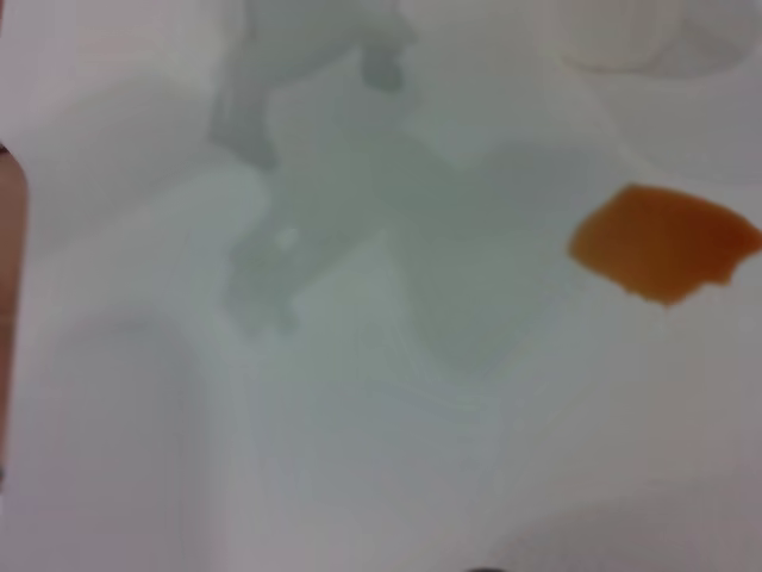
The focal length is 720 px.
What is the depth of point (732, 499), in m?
0.235
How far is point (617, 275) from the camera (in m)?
0.276
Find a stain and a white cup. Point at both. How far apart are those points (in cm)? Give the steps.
Stain: pixel (664, 243), depth ≈ 28.0 cm
White cup: pixel (601, 35), depth ≈ 33.0 cm
Gap in the image plane ≈ 9.8 cm
Depth gap = 33.0 − 28.0 = 5.0 cm
Total distance = √(gap in the image plane² + depth gap²) = √(9.8² + 5.0²) = 11.0 cm
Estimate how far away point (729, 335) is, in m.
0.261
